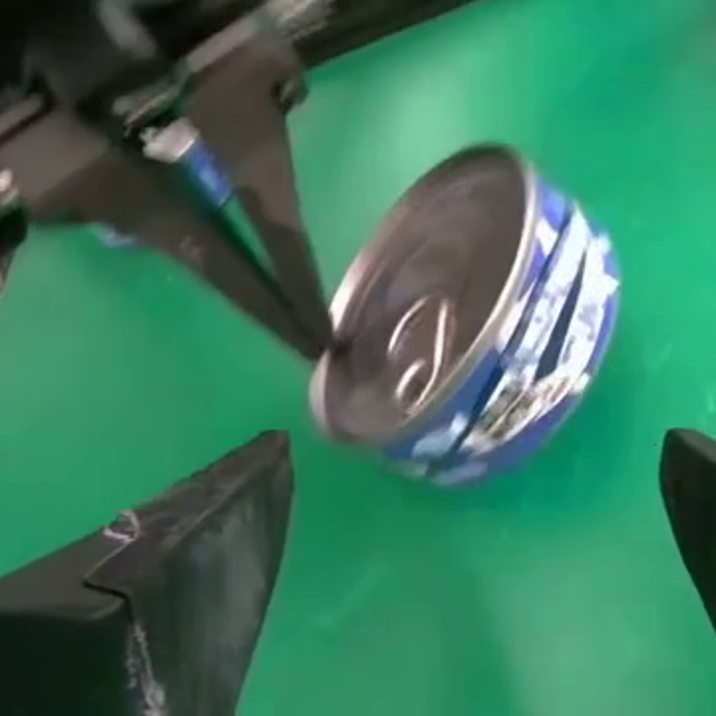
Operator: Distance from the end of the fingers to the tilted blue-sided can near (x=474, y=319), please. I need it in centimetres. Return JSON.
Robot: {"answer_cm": 4.6}
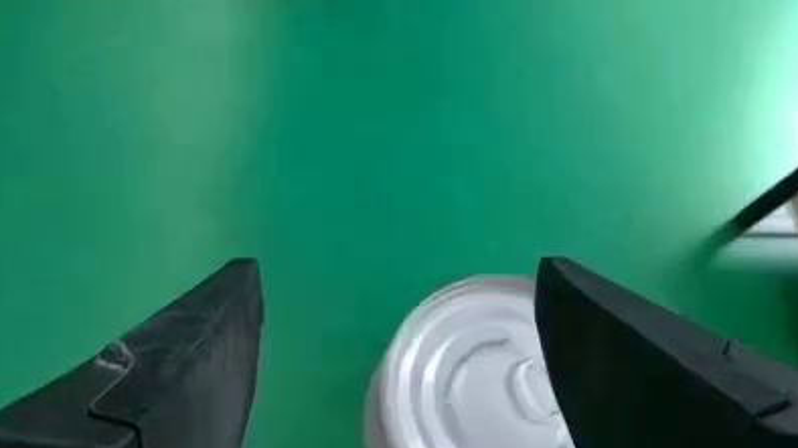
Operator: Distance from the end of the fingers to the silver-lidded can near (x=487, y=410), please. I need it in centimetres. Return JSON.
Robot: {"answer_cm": 12.2}
